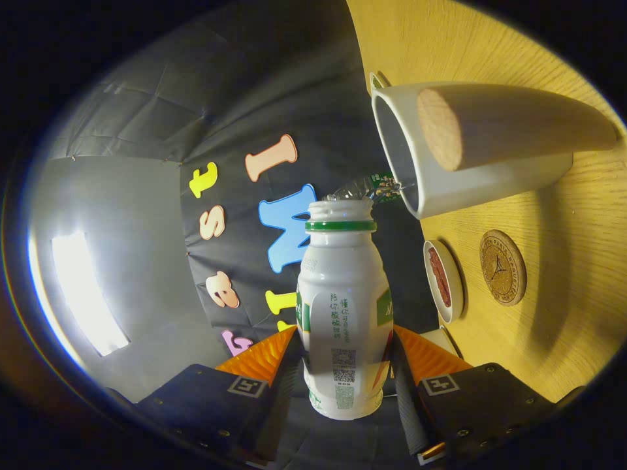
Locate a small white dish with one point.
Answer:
(444, 281)

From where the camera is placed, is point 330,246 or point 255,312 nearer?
point 330,246

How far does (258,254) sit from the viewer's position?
3.012 ft

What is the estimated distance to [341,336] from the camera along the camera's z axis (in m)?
0.094

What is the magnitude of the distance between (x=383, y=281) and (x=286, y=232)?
0.776 meters

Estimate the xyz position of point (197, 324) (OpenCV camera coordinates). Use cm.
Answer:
(-84.8, 69.4, 122.5)

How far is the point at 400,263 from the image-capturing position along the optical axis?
27.37 inches

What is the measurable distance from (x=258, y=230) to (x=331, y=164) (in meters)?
0.435

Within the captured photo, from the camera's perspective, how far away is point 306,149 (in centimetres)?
81.1

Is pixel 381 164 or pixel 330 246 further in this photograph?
pixel 381 164

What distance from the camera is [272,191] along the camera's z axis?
88.3cm

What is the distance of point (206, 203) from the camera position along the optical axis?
1.040 metres

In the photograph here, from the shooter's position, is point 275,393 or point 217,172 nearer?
point 275,393

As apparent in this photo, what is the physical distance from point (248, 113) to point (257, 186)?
46.2 centimetres

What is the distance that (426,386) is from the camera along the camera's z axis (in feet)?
0.167

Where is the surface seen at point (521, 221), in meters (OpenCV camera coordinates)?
(0.171, -0.016, 0.115)

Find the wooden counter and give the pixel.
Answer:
(590, 274)

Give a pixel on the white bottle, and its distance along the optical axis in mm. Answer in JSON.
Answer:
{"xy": [343, 307], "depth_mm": 93}

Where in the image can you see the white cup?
[446, 179]

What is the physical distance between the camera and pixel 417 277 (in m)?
0.676

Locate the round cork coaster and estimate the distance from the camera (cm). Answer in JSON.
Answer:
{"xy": [502, 267], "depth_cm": 15.3}

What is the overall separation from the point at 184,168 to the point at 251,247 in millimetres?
775
